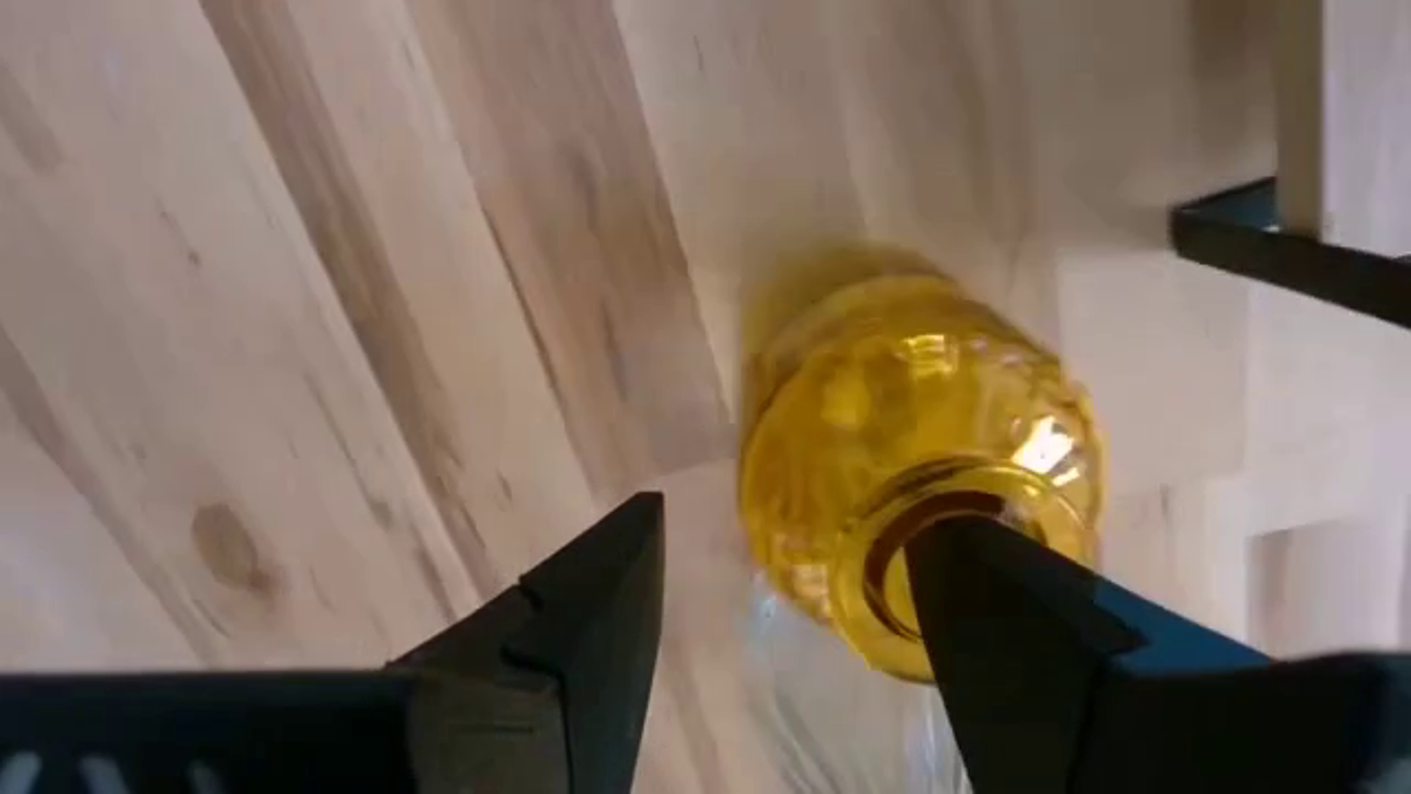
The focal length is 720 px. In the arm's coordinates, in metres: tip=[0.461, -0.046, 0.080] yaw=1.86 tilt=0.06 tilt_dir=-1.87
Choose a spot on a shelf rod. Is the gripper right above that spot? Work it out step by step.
Shelf rod: at (1293, 239)
Where the gripper would land: (775, 367)
Offset right in the image ≈ 0.097 m
Offset up in the image ≈ 0.038 m
Image right, in the arm's axes = (cos(yaw), sin(yaw)) = (cos(1.86), sin(1.86)) = (-0.285, 0.958)
Image up, in the arm's axes = (-sin(yaw), cos(yaw)) = (-0.958, -0.285)
Move = offset right * image right + offset up * image up = 0.097 * (-0.285, 0.958) + 0.038 * (-0.958, -0.285) = (-0.064, 0.082) m
New position = tip + move = (0.461, -0.046) + (-0.064, 0.082) = (0.397, 0.036) m
Distance to move = sqrt((-0.064)^2 + 0.082^2) = 0.104 m
Lined up (within 0.02 m)? 0.104 >= 0.02, so no
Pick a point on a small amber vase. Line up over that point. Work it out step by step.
Small amber vase: at (916, 497)
Where the gripper would land: (775, 367)
Offset right in the image ≈ 0.018 m
Offset up in the image ≈ 0.006 m (measured parallel to the ground, though from here the point appears below the landing spot)
Image right, in the arm's axes = (cos(yaw), sin(yaw)) = (cos(1.86), sin(1.86)) = (-0.285, 0.958)
Image up, in the arm's axes = (-sin(yaw), cos(yaw)) = (-0.958, -0.285)
Move = offset right * image right + offset up * image up = 0.018 * (-0.285, 0.958) + 0.006 * (-0.958, -0.285) = (-0.011, 0.016) m
New position = tip + move = (0.461, -0.046) + (-0.011, 0.016) = (0.450, -0.030) m
Distance to move = sqrt((-0.011)^2 + 0.016^2) = 0.019 m
Lined up before the move (within 0.02 m)? 0.019 < 0.02, so yes
